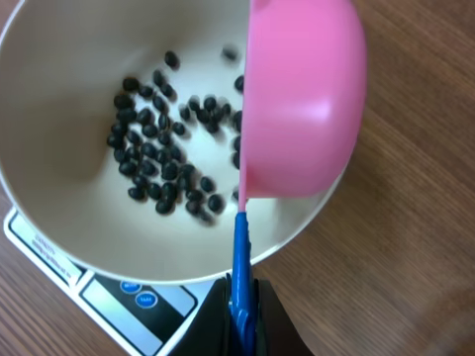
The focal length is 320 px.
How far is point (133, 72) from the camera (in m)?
0.207
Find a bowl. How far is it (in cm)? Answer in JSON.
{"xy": [75, 44], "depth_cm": 17.4}
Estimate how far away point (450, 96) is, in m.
0.235
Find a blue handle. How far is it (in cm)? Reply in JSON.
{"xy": [242, 301], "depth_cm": 7.4}
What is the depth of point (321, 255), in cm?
22.9
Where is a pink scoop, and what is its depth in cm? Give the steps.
Position in the image: (304, 72)
Endpoints: (243, 103), (362, 108)
Size in the image = sqrt((362 - 243)**2 + (108 - 103)**2) = 119 px
Real size ~ 3.4 cm
Depth = focal length * real size / size in the image = 320 * 3.4 / 119 = 9.1 cm
